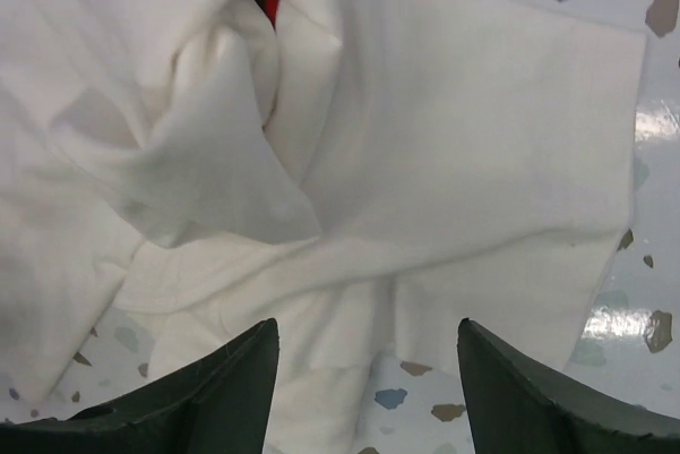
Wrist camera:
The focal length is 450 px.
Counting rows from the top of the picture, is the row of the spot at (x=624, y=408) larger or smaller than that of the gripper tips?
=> The row number is larger for the spot at (x=624, y=408).
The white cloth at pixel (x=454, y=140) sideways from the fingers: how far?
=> Roughly 4.0 centimeters to the right for the white cloth at pixel (x=454, y=140).
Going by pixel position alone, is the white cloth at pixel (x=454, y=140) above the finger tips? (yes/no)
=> Yes.
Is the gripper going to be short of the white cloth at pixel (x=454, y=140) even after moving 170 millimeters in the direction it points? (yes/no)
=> no
